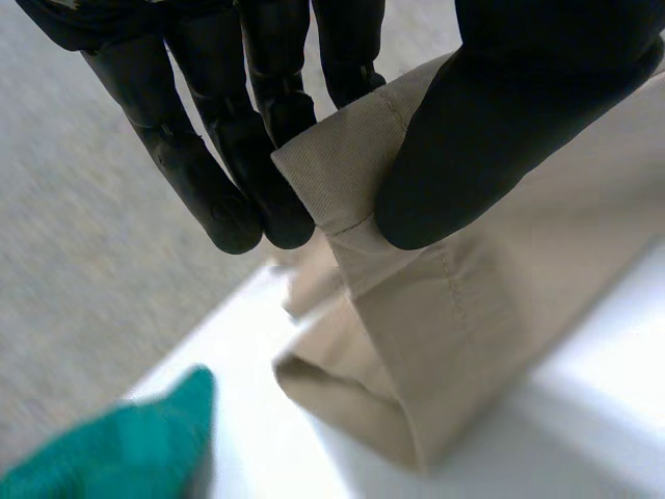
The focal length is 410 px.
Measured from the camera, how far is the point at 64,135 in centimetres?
43.9

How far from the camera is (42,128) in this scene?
0.43m

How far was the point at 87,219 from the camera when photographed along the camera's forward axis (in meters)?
0.46

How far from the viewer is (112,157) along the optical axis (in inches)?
18.05

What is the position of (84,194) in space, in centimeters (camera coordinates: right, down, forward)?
(-27.9, -6.5, 45.3)

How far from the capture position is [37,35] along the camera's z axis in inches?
16.52

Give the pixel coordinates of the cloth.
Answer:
(447,313)

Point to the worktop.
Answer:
(582, 406)

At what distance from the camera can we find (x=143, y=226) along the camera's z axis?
1.577 ft

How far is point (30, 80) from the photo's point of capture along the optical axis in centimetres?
42.1

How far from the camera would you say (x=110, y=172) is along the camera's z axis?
1.510 ft

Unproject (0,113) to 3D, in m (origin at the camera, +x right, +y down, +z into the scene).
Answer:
(-0.342, -0.143, 0.416)
